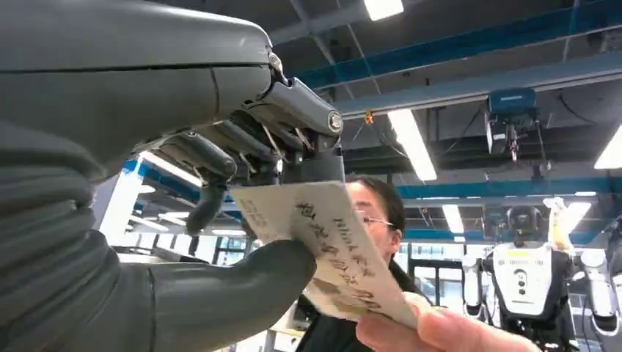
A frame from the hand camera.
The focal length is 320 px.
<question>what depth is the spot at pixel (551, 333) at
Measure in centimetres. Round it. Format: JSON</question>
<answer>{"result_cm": 147}</answer>
